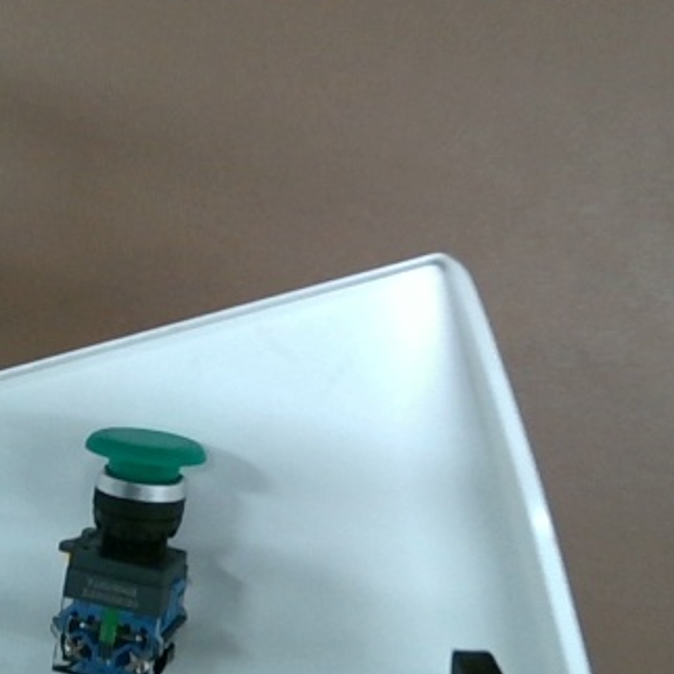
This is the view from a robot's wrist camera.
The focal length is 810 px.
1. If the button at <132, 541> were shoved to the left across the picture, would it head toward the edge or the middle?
the edge
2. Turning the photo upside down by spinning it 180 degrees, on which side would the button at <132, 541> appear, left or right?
right
